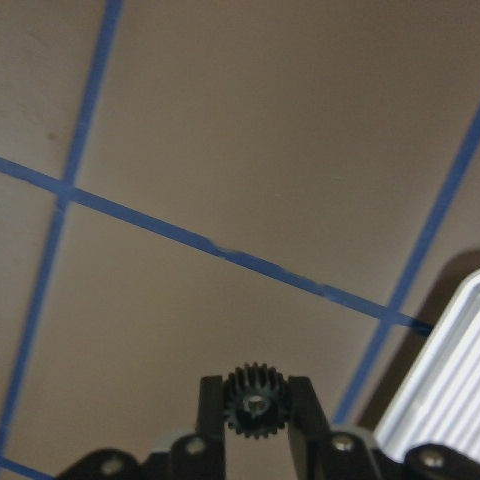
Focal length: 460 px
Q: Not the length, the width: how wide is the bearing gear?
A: 20 mm.
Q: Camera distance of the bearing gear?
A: 141 mm.
